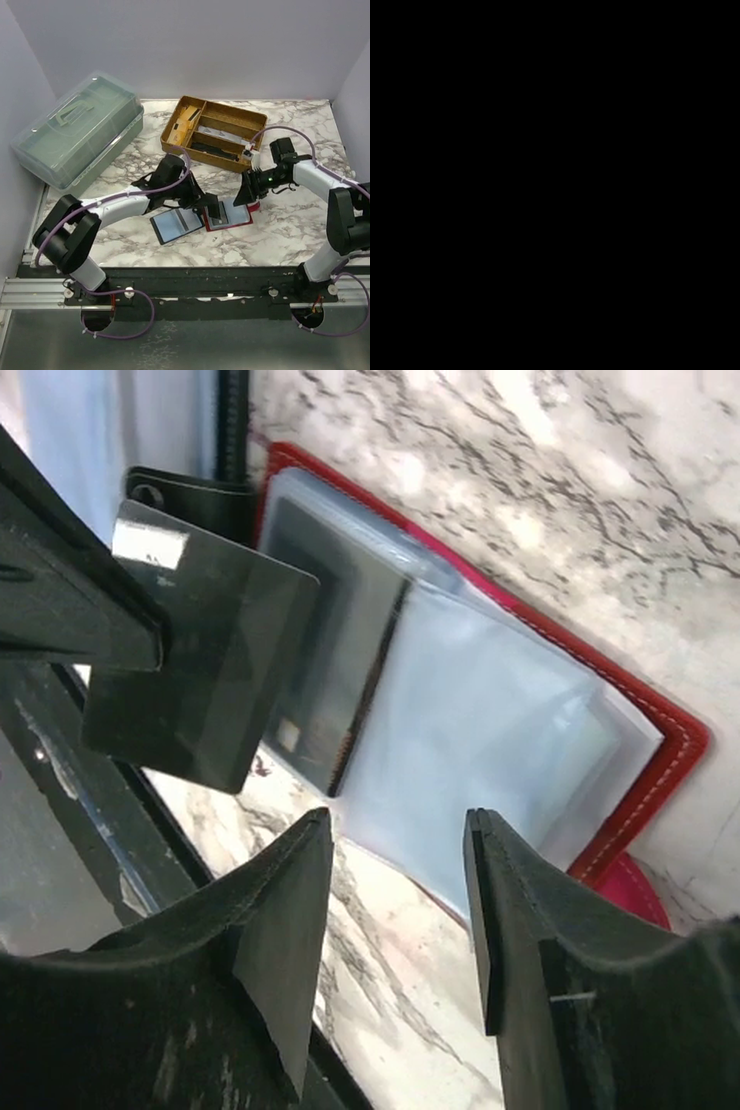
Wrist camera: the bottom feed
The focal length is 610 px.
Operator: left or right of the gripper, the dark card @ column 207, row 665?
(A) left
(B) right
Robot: A
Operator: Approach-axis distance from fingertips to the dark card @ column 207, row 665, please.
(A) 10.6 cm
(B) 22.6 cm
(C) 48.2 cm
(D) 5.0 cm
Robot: D
